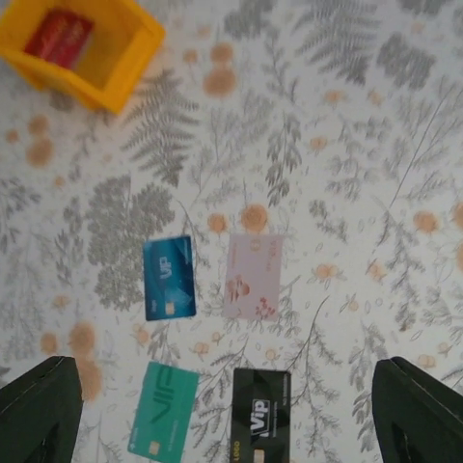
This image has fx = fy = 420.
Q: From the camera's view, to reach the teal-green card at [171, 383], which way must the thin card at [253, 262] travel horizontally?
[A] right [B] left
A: [B] left
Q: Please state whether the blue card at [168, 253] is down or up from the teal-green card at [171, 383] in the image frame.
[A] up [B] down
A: [A] up
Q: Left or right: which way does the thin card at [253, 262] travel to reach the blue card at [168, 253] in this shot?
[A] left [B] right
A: [A] left
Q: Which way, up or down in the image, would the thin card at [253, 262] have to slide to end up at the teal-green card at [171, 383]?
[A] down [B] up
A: [A] down
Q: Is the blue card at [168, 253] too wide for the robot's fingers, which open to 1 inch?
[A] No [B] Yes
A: [B] Yes
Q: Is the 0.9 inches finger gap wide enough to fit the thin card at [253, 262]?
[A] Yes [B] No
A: [B] No
